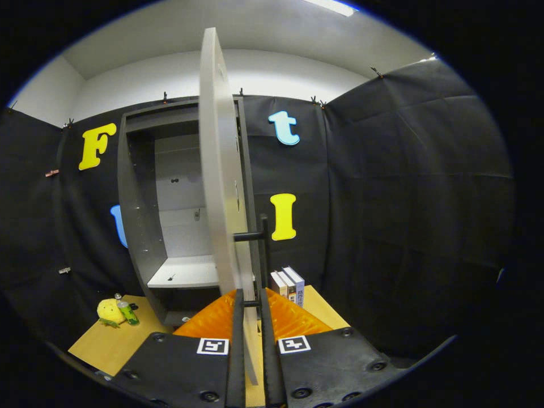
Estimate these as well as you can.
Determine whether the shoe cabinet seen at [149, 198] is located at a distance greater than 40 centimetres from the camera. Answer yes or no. yes
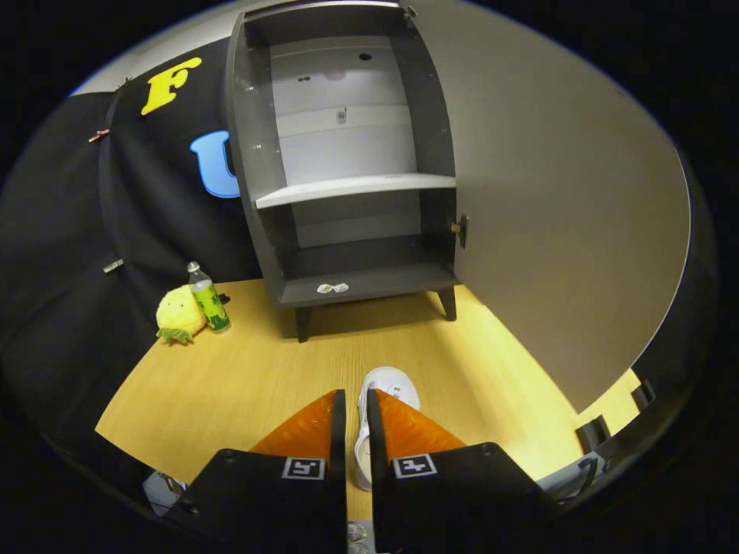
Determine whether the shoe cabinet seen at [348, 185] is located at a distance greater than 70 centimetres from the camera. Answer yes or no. no
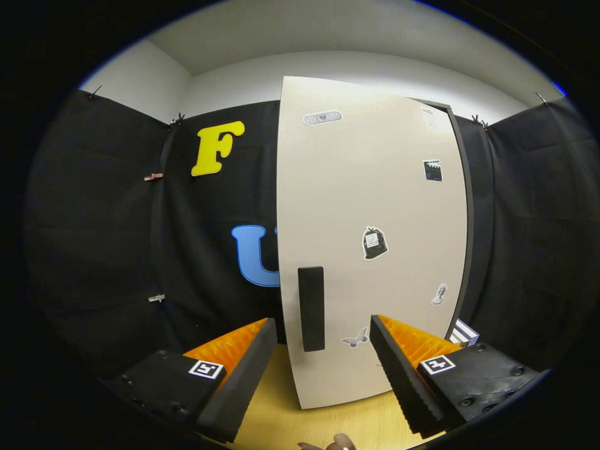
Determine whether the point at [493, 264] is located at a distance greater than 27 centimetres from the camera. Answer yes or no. yes
